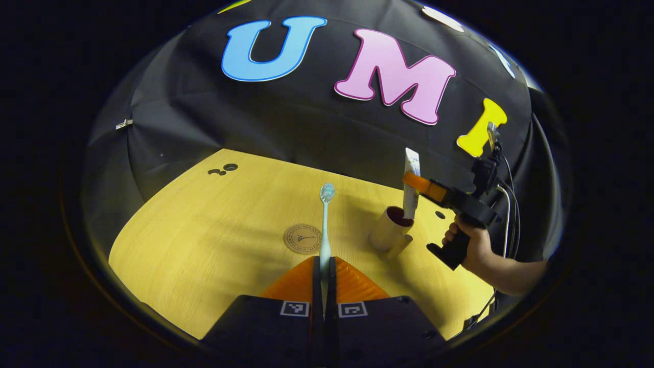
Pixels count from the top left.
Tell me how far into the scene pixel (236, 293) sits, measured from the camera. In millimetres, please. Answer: 186 mm from the camera.
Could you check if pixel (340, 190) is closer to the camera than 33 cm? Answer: nope
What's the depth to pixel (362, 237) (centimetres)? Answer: The depth is 37.9 cm.
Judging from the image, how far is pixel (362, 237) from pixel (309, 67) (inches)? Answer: Around 21.6 in, point to point.
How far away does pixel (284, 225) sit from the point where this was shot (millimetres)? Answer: I'd estimate 358 mm.
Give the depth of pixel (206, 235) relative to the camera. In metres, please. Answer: Depth: 0.263 m.
